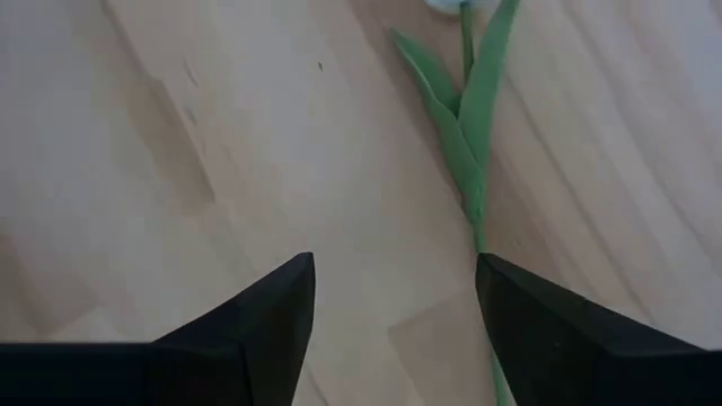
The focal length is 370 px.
depth of the spot at pixel (298, 268)
Give it in cm. Leave out the unit.
9.2
depth from camera for the spot at pixel (108, 37)
Give it in cm. Leave out the unit.
20.0
Checking: how far is the spot at pixel (108, 166) from my camera right now (cm)? Leave out the unit.
20.4
What's the camera depth reading for the spot at pixel (441, 85) (cm)? Leave out the unit.
18.2
What's the as-the-crow-flies distance from the spot at pixel (108, 166) to the spot at pixel (441, 85) (cm)? Leave out the unit.
18.6
how far between the spot at pixel (298, 268) and the spot at pixel (108, 37)
Give it in cm. Leave out the unit.
19.6
